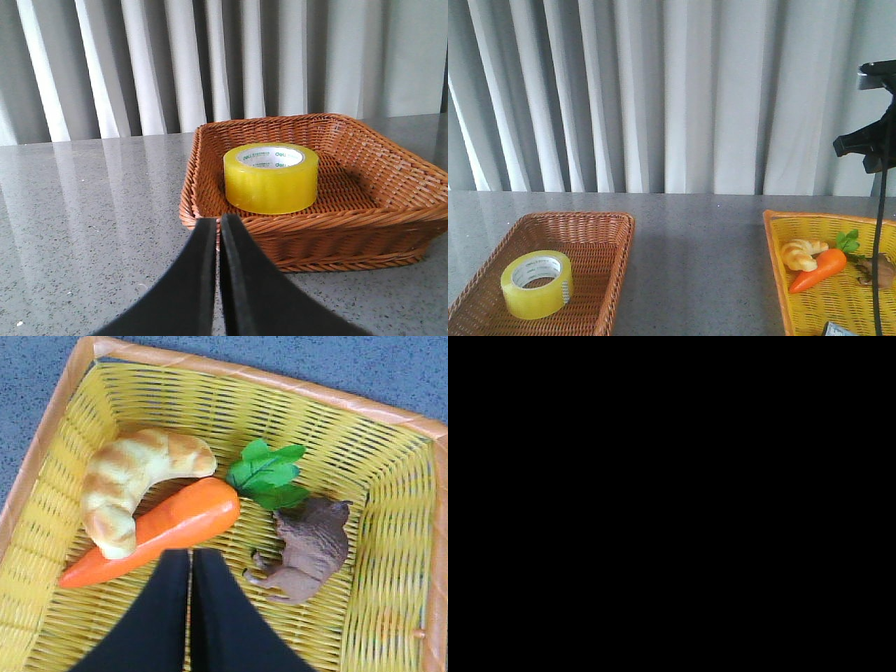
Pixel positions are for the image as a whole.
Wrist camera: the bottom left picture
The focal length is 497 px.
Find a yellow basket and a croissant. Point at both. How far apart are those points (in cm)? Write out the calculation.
Yellow basket: at (61, 425), depth ≈ 33.4 cm
Croissant: at (134, 485), depth ≈ 34.3 cm
Offset in the image plane ≈ 6.3 cm
Depth offset = 34.3 − 33.4 = 0.9 cm
Total distance = √(offset in the image plane² + depth offset²) = √(6.3² + 0.9²) = 6.4 cm
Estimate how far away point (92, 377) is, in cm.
35.3
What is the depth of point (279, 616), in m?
0.362
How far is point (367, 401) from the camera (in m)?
0.356
